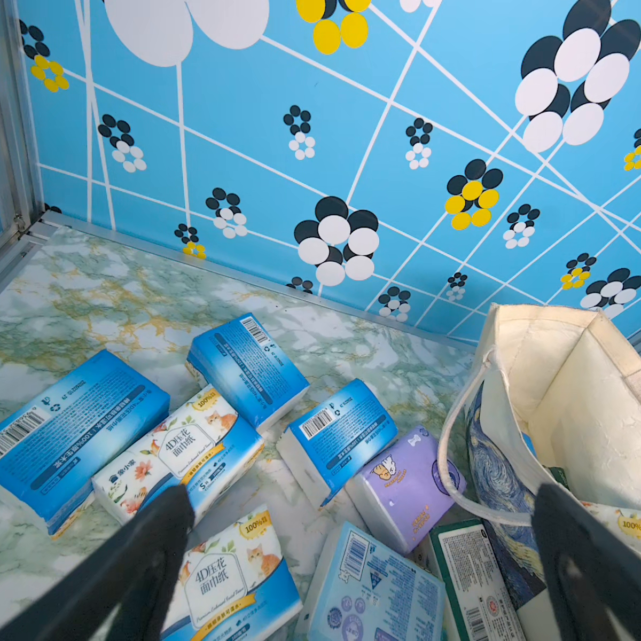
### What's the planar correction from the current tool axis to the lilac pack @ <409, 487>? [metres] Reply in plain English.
To line the gripper up with the lilac pack @ <409, 487> in its own frame, it should move 0.069 m to the right and 0.315 m down.

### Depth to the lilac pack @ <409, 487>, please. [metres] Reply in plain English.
Seen from the camera, the lilac pack @ <409, 487> lies at a depth of 0.455 m.

